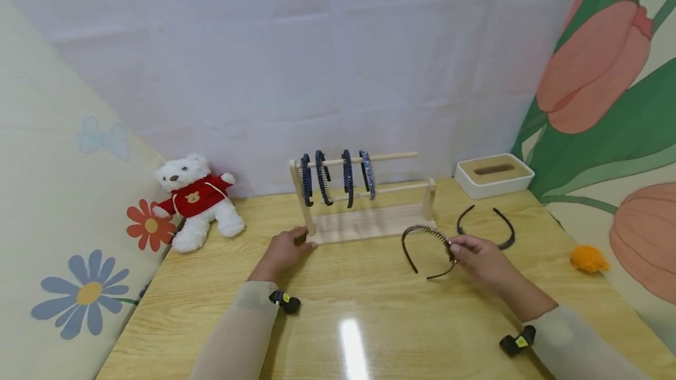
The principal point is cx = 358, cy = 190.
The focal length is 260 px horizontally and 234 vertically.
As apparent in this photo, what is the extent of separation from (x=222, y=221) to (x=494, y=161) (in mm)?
772

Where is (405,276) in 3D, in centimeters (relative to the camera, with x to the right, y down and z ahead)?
(10.6, 21.3, 57.5)

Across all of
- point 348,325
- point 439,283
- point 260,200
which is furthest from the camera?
point 260,200

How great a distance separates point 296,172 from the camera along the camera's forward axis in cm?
52.0

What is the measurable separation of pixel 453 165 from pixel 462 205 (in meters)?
0.149

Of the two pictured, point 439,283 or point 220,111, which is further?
point 220,111

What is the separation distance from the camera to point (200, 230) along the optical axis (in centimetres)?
67.7

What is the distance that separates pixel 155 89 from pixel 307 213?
47.5 centimetres

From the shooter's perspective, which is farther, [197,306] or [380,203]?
[380,203]

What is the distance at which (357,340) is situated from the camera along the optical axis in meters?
0.486

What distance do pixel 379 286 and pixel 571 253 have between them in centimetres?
43.2

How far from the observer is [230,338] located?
1.326 feet

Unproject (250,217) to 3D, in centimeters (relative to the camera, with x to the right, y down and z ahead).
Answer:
(-30.6, 8.6, 73.6)

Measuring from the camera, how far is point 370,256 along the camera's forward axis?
0.615 m

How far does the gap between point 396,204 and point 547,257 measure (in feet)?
1.217

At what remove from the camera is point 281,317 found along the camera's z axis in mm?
513

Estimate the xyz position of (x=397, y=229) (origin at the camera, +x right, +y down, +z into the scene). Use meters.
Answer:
(0.100, 0.108, 0.650)

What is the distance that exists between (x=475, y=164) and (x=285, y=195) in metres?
0.580

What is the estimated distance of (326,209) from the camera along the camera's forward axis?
0.737m

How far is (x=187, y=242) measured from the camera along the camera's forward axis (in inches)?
25.15

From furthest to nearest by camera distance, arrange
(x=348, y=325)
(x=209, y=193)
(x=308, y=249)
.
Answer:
(x=209, y=193)
(x=308, y=249)
(x=348, y=325)

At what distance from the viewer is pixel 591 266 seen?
0.520 m

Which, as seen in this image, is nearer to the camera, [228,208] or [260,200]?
[228,208]
